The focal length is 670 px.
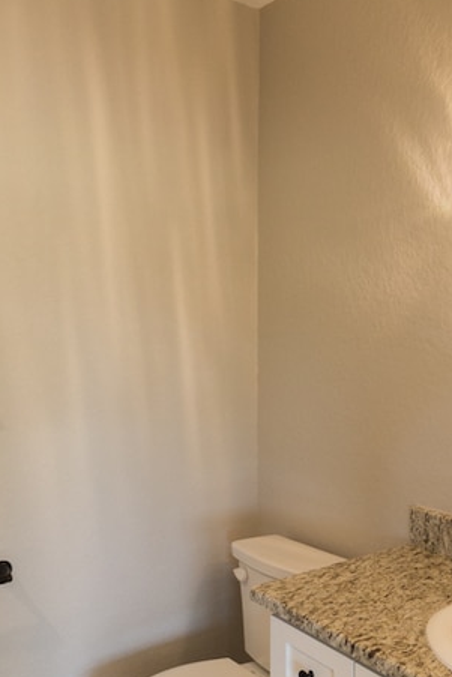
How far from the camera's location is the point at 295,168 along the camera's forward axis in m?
2.26

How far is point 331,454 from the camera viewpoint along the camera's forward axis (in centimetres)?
212

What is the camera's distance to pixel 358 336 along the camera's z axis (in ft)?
6.54

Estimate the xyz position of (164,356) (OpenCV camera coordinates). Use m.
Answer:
(-0.19, 0.06, 2.28)

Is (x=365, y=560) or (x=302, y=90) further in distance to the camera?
(x=302, y=90)

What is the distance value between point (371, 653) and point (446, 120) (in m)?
1.27

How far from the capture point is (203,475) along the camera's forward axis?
237 cm

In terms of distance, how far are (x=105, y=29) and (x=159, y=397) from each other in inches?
46.3

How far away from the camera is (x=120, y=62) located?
7.10 ft

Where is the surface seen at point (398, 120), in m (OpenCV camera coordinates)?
(0.49, -0.62, 1.84)

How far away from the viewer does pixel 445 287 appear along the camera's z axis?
1701 millimetres

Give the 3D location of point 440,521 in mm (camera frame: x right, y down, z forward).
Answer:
(559, 472, 1706)

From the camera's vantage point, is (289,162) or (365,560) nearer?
(365,560)

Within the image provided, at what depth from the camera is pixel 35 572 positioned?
2072 mm

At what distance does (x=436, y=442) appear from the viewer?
174cm

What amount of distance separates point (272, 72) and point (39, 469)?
1.53m

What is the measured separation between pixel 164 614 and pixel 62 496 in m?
0.56

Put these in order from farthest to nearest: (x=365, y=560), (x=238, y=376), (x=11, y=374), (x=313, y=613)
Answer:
(x=238, y=376), (x=11, y=374), (x=365, y=560), (x=313, y=613)

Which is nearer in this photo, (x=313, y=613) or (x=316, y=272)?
(x=313, y=613)

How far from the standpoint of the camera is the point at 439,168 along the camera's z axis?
5.63ft

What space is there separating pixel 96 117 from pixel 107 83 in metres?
0.12

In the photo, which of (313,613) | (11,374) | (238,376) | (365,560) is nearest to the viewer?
(313,613)

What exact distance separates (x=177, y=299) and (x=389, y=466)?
35.1 inches
